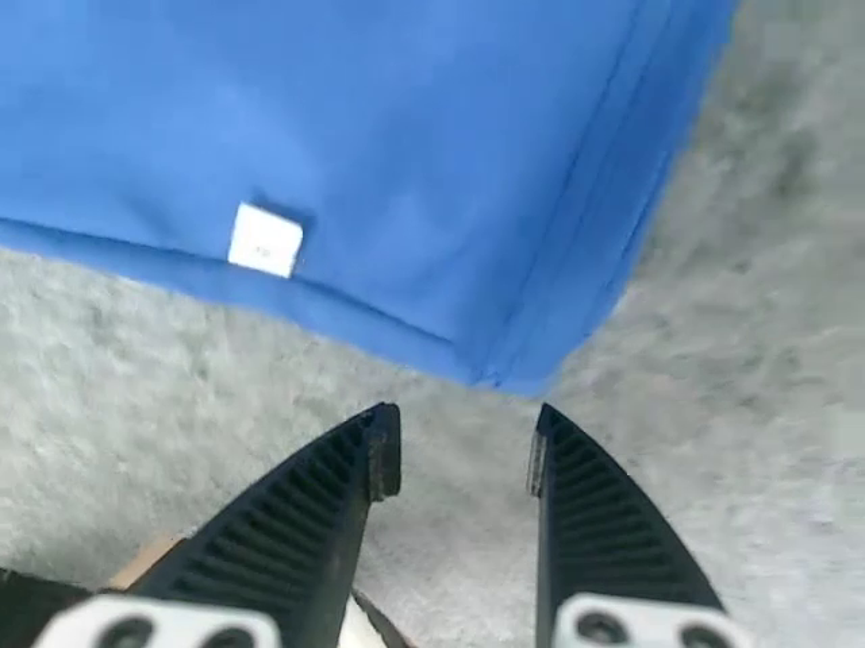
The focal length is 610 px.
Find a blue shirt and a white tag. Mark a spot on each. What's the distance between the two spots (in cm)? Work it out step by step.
Blue shirt: pixel (407, 135), depth ≈ 13.8 cm
White tag: pixel (264, 242), depth ≈ 15.6 cm
Difference in the image plane ≈ 4.4 cm
Depth difference = 15.6 − 13.8 = 1.8 cm
Distance = √(difference in the image plane² + depth difference²) = √(4.4² + 1.8²) = 4.8 cm
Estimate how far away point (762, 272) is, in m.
0.148
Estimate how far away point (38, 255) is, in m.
0.165
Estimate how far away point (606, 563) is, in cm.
8.6
